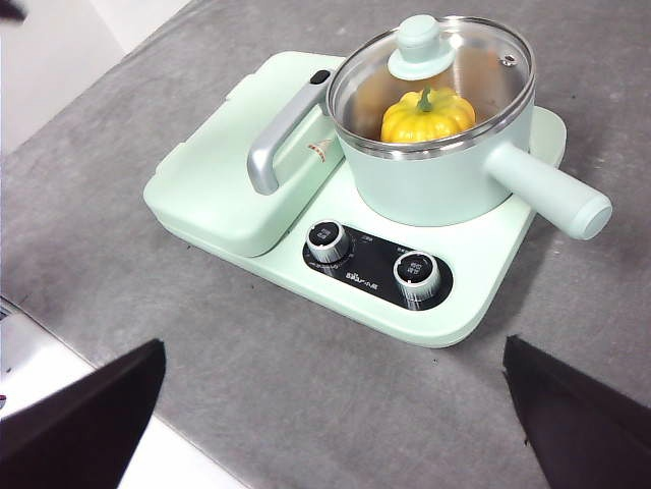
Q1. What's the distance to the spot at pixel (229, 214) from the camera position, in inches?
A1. 16.3 inches

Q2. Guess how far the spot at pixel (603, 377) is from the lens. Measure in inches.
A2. 12.9 inches

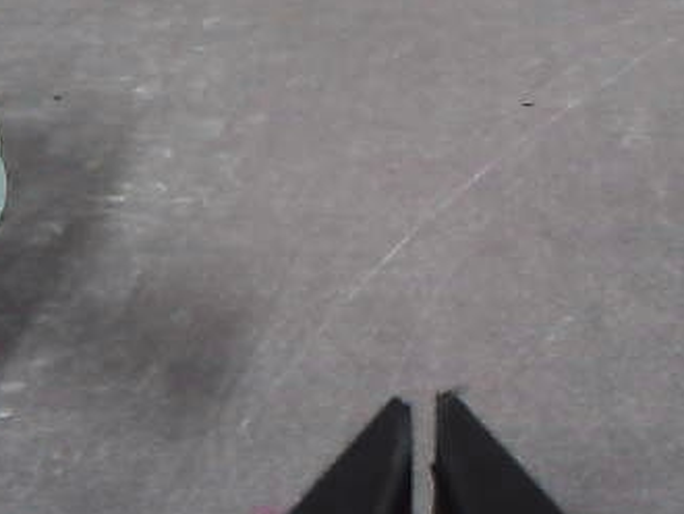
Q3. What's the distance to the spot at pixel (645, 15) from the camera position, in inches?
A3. 20.6 inches

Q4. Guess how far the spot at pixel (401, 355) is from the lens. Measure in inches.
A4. 12.0 inches

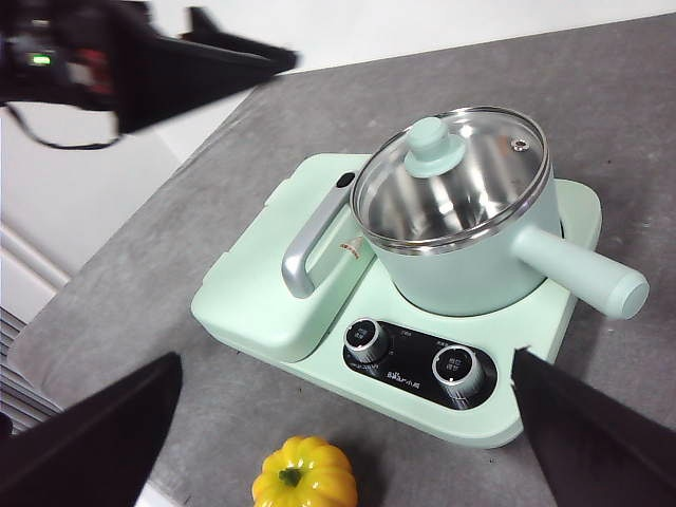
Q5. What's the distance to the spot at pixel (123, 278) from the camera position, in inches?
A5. 30.7 inches

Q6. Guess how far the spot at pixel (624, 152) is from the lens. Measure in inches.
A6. 19.6 inches

